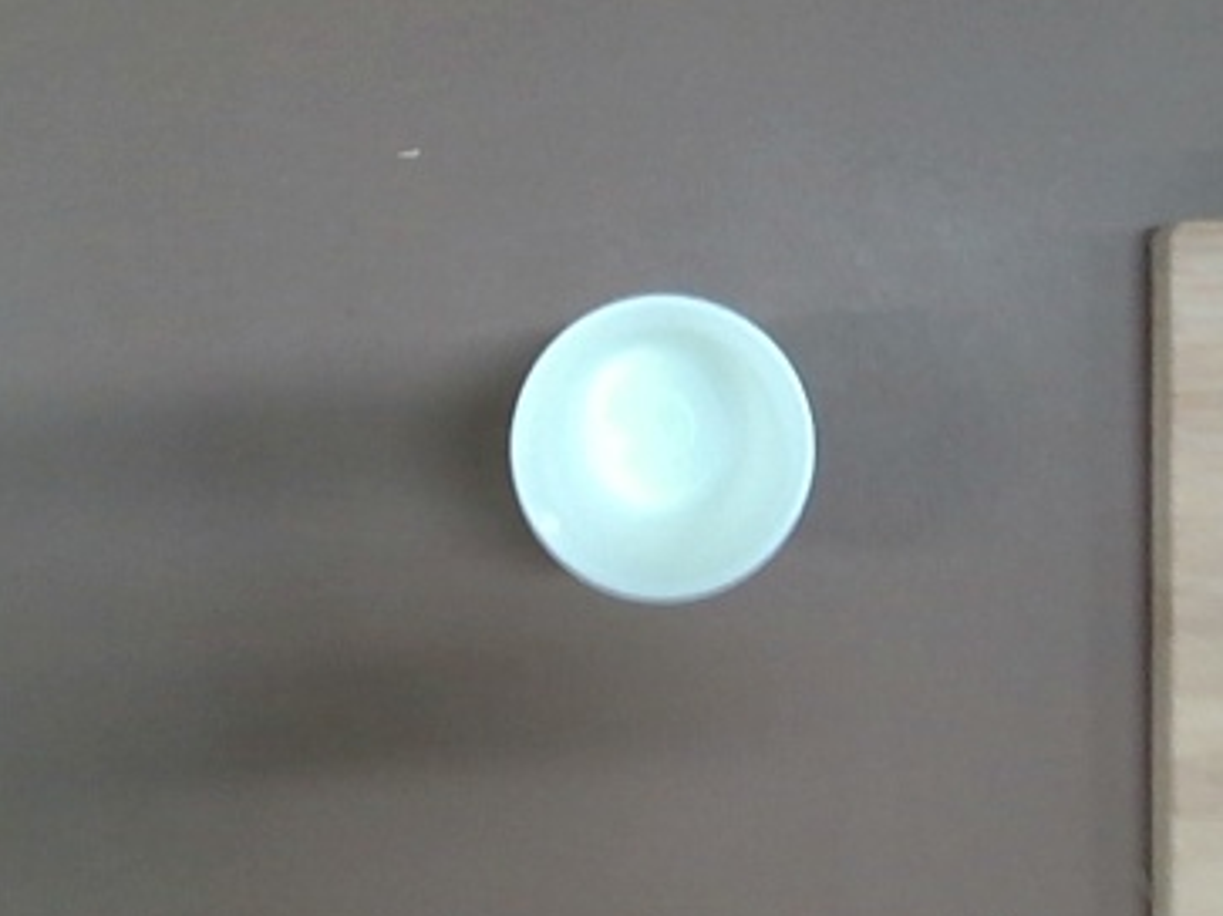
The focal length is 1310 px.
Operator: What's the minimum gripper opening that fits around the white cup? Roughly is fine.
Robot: About 83 millimetres.
